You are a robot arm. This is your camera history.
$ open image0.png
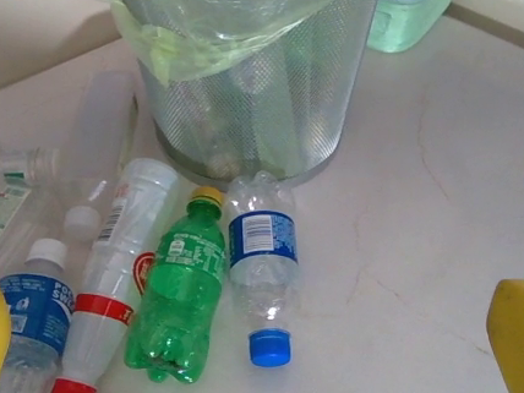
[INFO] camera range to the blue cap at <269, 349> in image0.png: 13 inches.
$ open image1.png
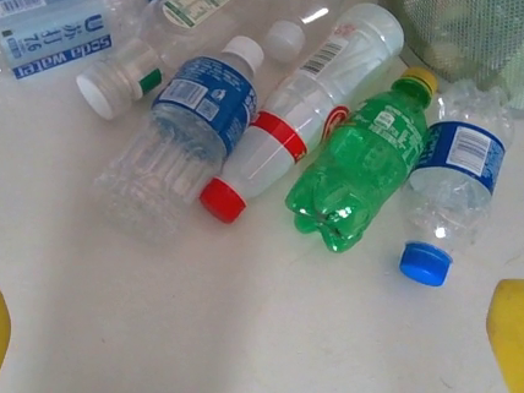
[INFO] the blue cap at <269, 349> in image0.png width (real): 1 inch.
